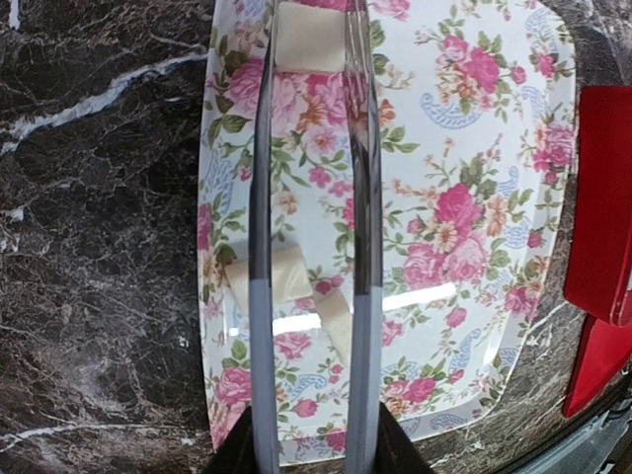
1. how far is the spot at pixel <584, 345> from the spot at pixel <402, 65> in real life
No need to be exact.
Around 33cm
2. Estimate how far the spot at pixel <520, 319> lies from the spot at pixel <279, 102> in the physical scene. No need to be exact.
Around 21cm
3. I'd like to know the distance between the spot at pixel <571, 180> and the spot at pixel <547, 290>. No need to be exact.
Around 9cm
